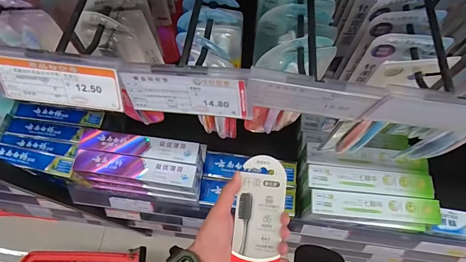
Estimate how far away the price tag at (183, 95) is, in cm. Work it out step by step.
Endpoints: (125, 89), (246, 98)
Physical size ≈ 9.3 cm
Size in the image = sqrt((246 - 125)^2 + (98 - 89)^2) = 121 px
Focal length ≈ 320 px
Distance from the camera = focal length * physical size / size in the image = 320 * 9.3 / 121 = 24.6 cm
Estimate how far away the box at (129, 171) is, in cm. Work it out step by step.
Endpoints: (75, 159), (198, 181)
Physical size ≈ 22.5 cm
Size in the image = sqrt((198 - 75)^2 + (181 - 159)^2) = 125 px
Distance from the camera = focal length * physical size / size in the image = 320 * 22.5 / 125 = 57.6 cm
